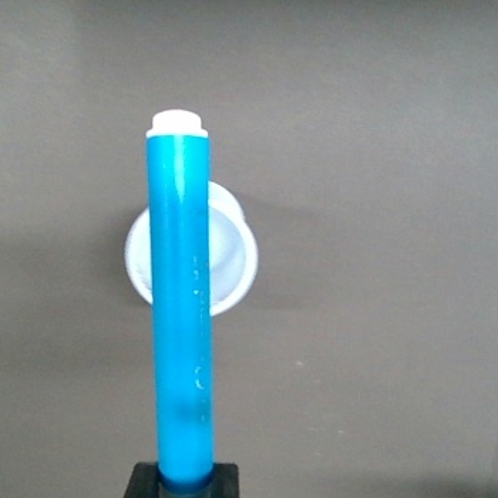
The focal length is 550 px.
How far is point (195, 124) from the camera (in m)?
0.132
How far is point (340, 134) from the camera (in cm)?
45.6
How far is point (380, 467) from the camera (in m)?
0.561
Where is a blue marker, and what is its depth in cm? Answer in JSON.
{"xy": [175, 140], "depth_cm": 12.9}
